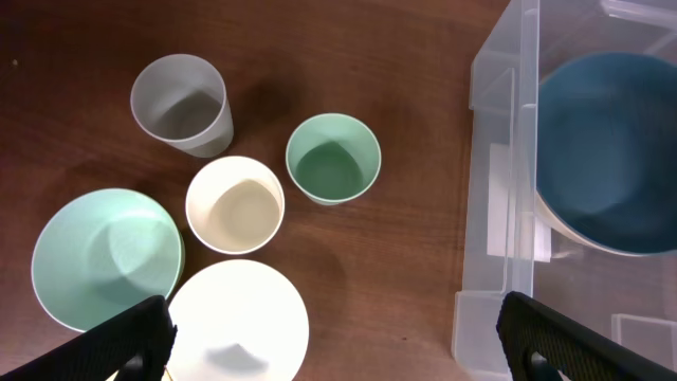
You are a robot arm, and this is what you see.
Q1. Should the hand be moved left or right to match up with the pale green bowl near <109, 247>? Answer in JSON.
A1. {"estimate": "left"}

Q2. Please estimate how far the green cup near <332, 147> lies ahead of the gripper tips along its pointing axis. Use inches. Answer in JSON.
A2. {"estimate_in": 10.5}

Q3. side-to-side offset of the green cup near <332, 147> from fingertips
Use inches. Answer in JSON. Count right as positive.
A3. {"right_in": -0.3}

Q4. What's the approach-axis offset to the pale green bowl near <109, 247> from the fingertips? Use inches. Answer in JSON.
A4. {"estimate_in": 7.9}

